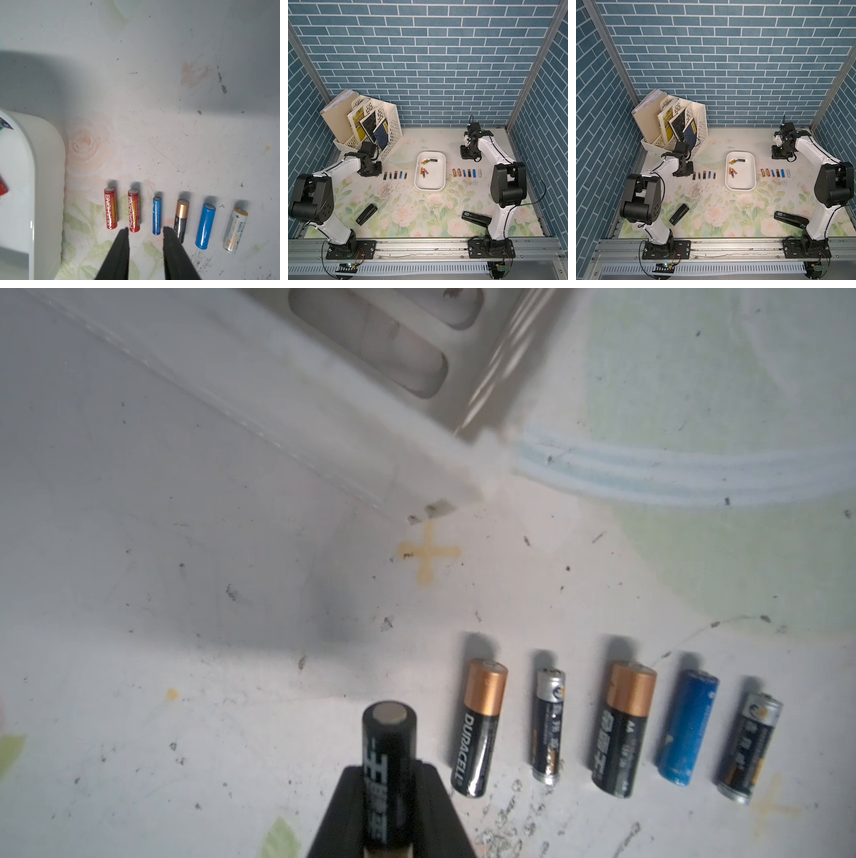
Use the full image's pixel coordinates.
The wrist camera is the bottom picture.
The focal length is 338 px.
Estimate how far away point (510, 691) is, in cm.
13.7
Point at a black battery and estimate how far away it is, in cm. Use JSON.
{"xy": [387, 739], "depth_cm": 7.9}
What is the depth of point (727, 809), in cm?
14.7
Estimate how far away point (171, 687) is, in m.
0.132
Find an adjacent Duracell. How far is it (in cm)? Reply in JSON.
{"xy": [483, 724], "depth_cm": 12.5}
